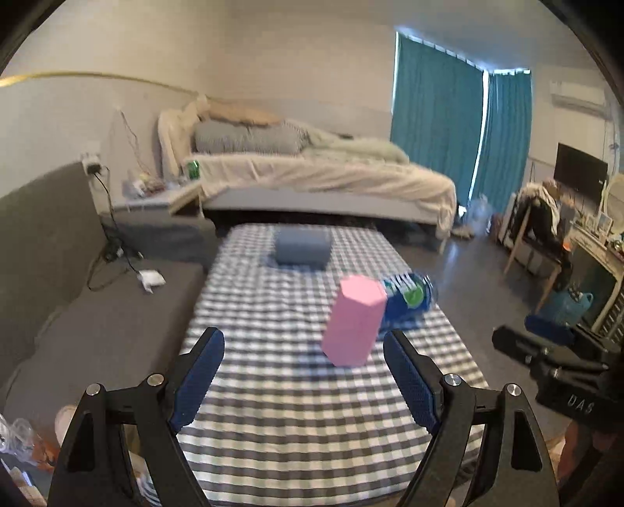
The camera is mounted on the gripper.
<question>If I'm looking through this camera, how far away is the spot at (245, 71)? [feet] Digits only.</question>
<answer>7.1</answer>
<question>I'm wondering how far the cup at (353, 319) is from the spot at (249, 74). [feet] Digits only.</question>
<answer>10.5</answer>
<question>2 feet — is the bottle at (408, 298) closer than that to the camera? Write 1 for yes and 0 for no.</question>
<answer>1</answer>
